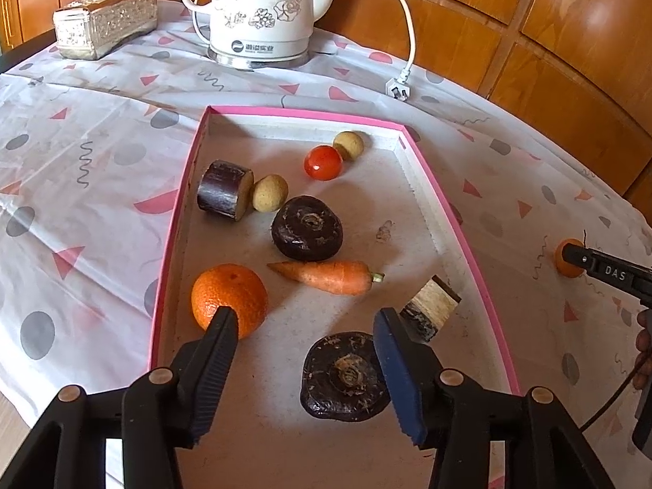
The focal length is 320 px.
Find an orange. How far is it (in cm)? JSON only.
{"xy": [232, 285], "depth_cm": 14.2}
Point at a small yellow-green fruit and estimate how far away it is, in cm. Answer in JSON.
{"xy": [270, 191], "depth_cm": 20.5}
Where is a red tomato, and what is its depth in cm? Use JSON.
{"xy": [323, 163], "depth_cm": 23.9}
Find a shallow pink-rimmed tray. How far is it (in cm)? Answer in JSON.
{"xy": [273, 473], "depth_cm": 11.9}
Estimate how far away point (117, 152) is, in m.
0.245
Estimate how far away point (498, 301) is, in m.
0.213
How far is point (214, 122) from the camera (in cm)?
26.2
